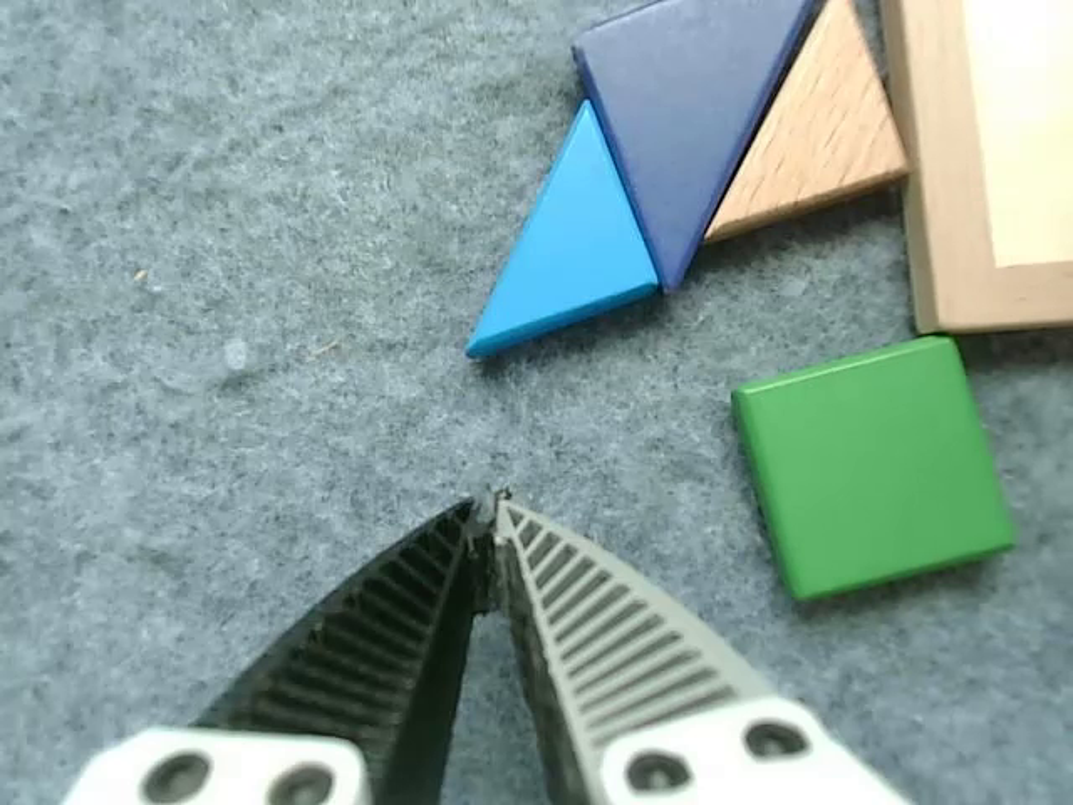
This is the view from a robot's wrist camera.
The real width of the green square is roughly 36 millimeters.
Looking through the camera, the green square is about 118 millimeters away.
